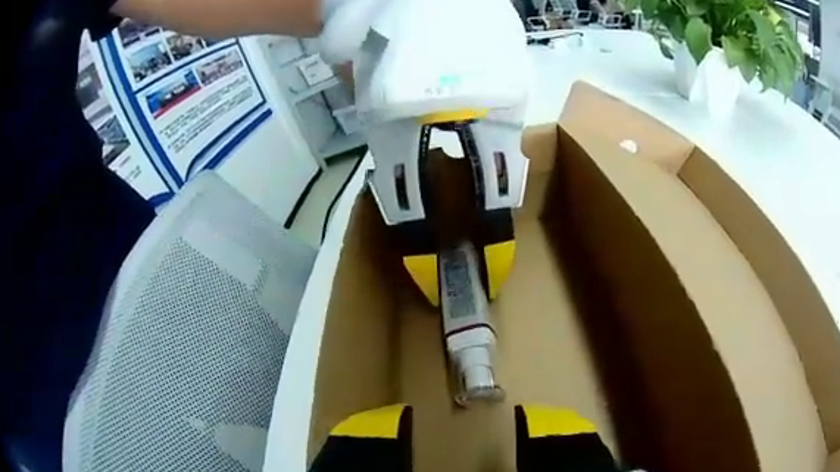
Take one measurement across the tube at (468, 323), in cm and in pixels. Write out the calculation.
Physical size: about 2.8 cm
Edges: (443, 328), (489, 320)
Size in the image = sqrt((489 - 443)^2 + (328 - 320)^2) = 47 px
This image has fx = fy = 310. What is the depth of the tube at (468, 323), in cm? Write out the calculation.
Distance from the camera = focal length * physical size / size in the image = 310 * 2.8 / 47 = 18.5 cm
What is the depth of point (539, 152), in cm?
21.8
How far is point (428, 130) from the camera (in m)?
0.155
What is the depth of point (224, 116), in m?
1.202
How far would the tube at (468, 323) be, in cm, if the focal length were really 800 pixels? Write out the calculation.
Distance from the camera = focal length * physical size / size in the image = 800 * 2.8 / 47 = 47.7 cm
